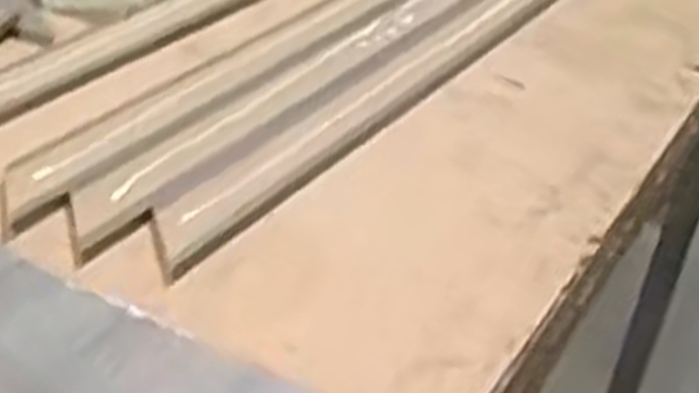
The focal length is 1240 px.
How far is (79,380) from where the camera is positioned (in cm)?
55.7

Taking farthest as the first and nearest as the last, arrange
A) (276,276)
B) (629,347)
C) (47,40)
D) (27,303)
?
(629,347) > (47,40) > (276,276) > (27,303)

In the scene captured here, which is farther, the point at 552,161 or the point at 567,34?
the point at 567,34

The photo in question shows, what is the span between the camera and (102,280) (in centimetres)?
63.4

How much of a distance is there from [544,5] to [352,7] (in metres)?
0.171

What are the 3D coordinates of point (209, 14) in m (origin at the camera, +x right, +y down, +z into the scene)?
(-0.109, -0.143, 0.962)

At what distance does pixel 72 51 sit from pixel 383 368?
37.6 cm

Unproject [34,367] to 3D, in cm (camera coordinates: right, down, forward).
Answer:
(-14.4, 7.9, 55.7)

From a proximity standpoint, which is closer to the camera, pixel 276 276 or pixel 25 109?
pixel 276 276

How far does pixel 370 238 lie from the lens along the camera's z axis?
72.8 centimetres

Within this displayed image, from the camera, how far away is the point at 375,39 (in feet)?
3.156

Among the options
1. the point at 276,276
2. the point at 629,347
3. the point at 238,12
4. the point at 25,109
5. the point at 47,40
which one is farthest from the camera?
the point at 629,347

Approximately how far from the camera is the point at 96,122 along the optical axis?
77.5 cm

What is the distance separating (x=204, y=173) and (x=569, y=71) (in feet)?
1.179

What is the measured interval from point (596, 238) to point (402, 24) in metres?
0.296

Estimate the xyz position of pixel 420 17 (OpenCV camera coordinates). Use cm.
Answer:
(5.6, -14.4, 100.4)

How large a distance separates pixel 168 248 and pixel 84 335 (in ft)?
0.293

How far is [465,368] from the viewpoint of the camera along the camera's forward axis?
628 mm

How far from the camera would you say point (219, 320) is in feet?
2.039

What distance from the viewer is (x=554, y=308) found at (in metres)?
0.682

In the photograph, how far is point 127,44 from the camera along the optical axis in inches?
35.27

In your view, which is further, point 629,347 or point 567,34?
point 629,347

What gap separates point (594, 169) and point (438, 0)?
265 mm
